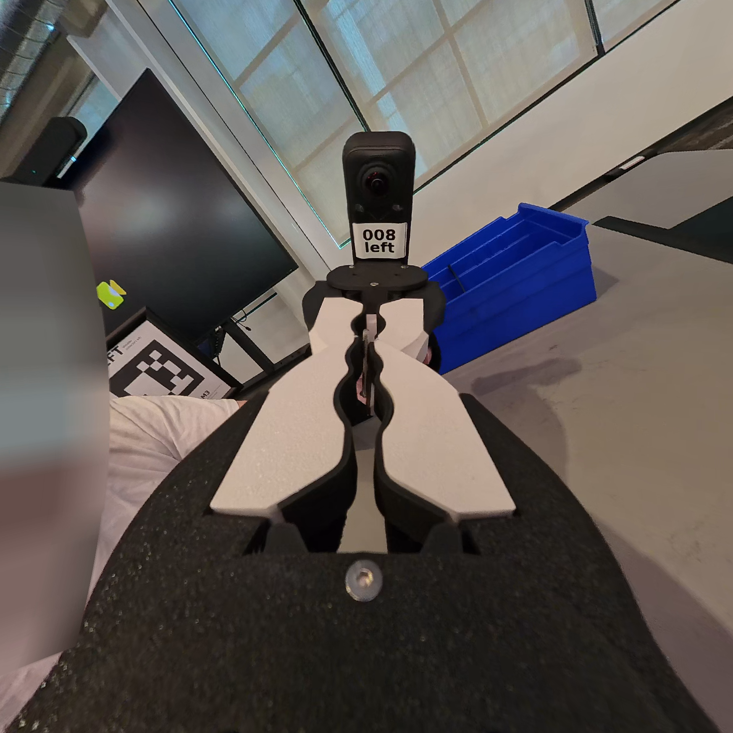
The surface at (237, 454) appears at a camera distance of 0.07 m.
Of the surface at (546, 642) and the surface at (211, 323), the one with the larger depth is the surface at (211, 323).
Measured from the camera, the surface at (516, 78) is 2.19 m away.
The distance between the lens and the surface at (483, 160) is 2.39 m.
